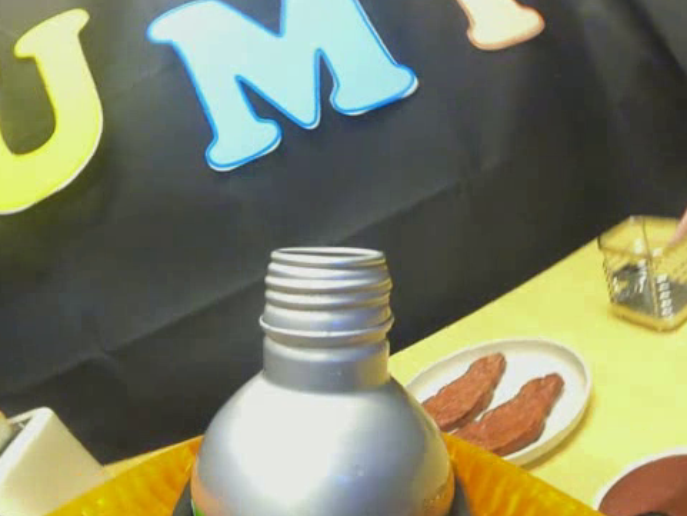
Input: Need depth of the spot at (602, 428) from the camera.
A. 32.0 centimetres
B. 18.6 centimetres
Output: A
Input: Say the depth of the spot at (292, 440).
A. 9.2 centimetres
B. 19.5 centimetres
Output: A
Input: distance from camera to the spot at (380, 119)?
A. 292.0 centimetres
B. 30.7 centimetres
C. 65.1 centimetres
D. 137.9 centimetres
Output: C
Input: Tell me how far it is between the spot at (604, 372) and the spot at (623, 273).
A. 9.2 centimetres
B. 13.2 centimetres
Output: B
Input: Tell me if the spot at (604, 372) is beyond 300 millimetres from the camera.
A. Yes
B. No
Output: A
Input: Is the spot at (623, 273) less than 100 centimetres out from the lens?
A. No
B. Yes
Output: B
